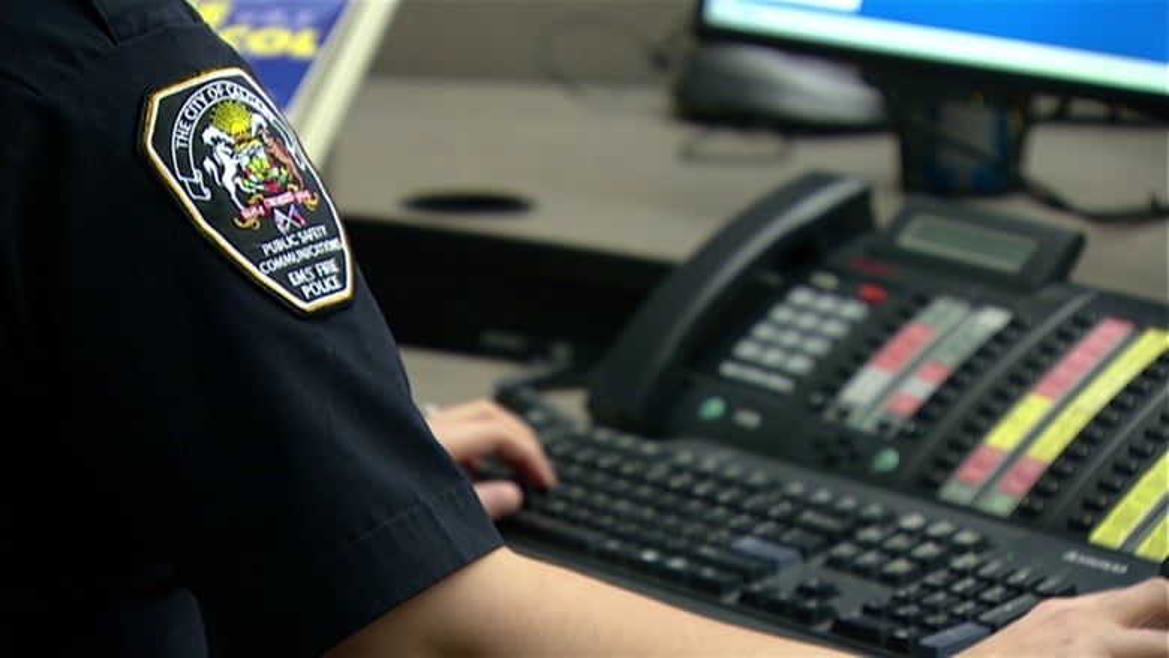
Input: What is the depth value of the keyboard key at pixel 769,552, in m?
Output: approx. 1.51m
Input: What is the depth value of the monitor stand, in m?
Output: approx. 2.03m
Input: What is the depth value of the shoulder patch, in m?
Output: approx. 1.29m
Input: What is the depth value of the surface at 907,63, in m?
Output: approx. 1.82m
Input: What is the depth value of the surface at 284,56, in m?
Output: approx. 1.92m
